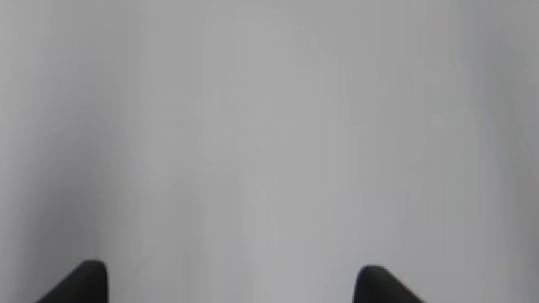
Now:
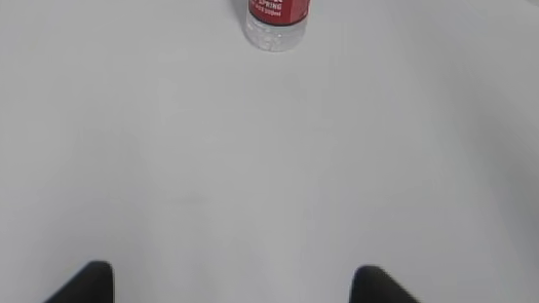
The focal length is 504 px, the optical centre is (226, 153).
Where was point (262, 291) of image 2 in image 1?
[243, 233]
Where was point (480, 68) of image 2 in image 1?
[509, 11]
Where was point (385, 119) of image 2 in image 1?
[396, 61]
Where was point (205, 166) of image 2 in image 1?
[202, 93]
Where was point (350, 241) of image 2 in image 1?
[335, 193]
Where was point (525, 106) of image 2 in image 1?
out of view
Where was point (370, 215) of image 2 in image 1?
[359, 167]
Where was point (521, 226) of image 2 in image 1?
[502, 196]
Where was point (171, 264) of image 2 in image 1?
[158, 196]
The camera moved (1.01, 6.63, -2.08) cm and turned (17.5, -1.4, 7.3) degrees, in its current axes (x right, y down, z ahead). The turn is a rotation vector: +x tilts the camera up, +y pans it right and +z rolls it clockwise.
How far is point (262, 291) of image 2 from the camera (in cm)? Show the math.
Match in image 1: (243, 233)
Lens distortion: small
With the camera's turn undone = (243, 233) rotated by (-17.5, 1.4, -7.3) degrees = (279, 400)
Parallax in y = 400 − 291 = 109 px
Pixels from centre = 400 − 153 = 247 px
Depth = (focal length × move down − pixels from centre × move ahead) / parallax = (504 × 6.63 − 247 × (-2.08)) / 109 = (3341.52 − (-513.76)) / 109 = 3855.28 / 109 = 35.4 cm
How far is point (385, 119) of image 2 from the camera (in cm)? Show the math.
Match in image 1: (396, 61)
Lens distortion: small
With the camera's turn undone = (396, 61) rotated by (-17.5, 1.4, -7.3) degrees = (404, 194)
Parallax in y = 194 − 119 = 75 px
Pixels from centre = 194 − 153 = 41 px
Depth = (focal length × move down − pixels from centre × move ahead) / parallax = (504 × 6.63 − 41 × (-2.08)) / 75 = (3341.52 − (-85.28)) / 75 = 3426.8 / 75 = 45.7 cm
